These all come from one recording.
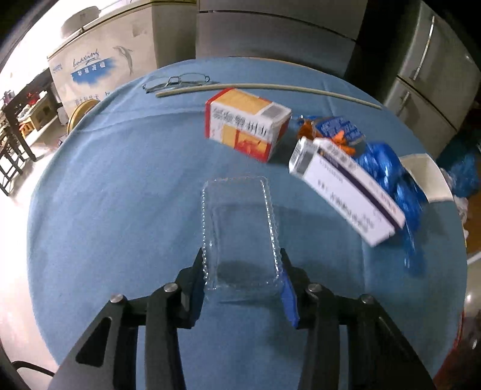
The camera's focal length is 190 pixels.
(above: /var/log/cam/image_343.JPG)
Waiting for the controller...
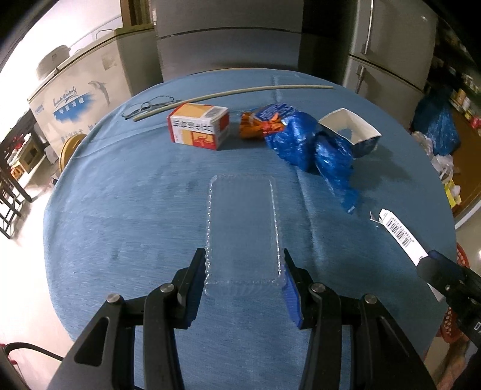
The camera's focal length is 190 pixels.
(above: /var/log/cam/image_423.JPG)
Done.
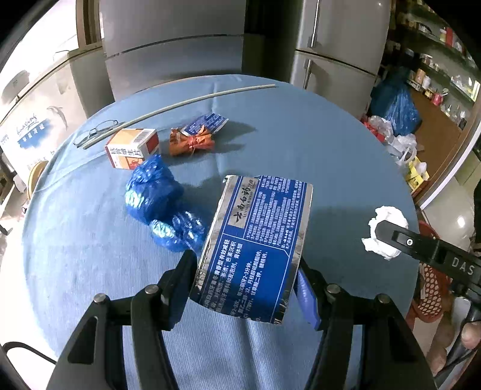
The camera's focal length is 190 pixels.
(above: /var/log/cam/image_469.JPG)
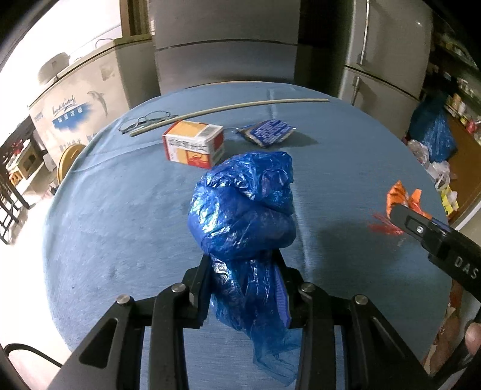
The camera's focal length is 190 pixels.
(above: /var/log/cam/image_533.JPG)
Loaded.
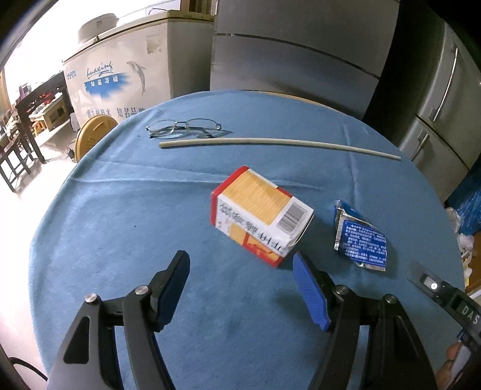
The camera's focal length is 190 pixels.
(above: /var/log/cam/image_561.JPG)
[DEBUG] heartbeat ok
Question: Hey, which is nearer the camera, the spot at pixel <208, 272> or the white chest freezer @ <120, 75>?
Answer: Closer: the spot at pixel <208, 272>

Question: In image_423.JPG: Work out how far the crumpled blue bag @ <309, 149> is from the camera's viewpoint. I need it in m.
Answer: The camera is 0.188m from the crumpled blue bag @ <309, 149>.

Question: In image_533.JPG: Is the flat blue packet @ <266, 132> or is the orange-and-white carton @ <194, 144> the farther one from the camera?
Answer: The flat blue packet is further away.

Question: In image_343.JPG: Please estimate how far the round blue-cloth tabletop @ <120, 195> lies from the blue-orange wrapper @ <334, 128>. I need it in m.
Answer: ~0.260m

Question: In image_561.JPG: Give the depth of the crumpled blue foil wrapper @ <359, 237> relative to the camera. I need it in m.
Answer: The crumpled blue foil wrapper @ <359, 237> sits about 0.166m away.

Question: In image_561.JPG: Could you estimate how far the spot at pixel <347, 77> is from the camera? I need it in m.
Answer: It's about 0.400m away.

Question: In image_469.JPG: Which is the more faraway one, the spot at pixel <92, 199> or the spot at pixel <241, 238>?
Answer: I'd go with the spot at pixel <92, 199>.

